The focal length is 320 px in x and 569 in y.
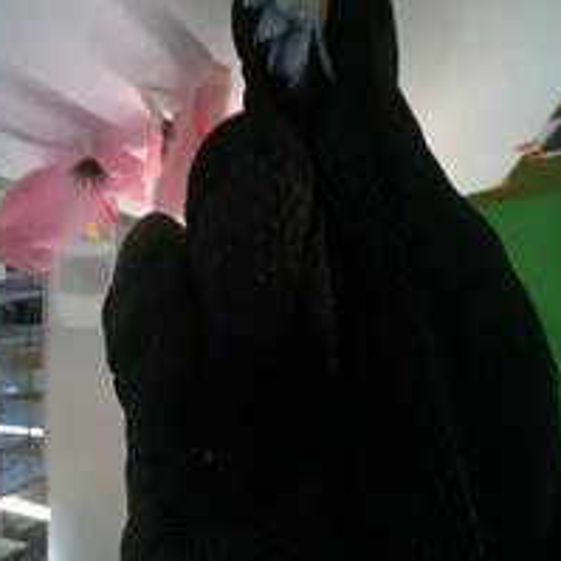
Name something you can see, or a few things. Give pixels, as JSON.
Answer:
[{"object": "pale blue flower", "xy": [288, 9]}]

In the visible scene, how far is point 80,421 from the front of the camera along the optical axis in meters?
2.845

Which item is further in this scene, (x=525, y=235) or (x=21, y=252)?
(x=525, y=235)

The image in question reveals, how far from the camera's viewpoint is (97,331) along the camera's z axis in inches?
110.86

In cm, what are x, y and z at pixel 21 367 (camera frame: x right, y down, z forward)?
(-295.2, 55.8, 359.8)

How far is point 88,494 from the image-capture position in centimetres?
281.1

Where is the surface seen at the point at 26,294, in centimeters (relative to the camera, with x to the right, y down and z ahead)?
(-290.2, 8.9, 360.4)

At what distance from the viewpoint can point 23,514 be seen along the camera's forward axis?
3510 mm

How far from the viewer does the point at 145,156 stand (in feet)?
0.538

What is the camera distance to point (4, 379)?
11.957ft

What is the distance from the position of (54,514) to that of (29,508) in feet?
3.148

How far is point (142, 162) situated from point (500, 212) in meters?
0.366

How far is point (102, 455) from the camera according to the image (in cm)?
278.5

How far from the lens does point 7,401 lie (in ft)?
11.892

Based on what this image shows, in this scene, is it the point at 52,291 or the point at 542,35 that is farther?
the point at 52,291

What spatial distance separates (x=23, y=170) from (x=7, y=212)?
49mm

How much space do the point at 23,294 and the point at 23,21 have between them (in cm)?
453.2
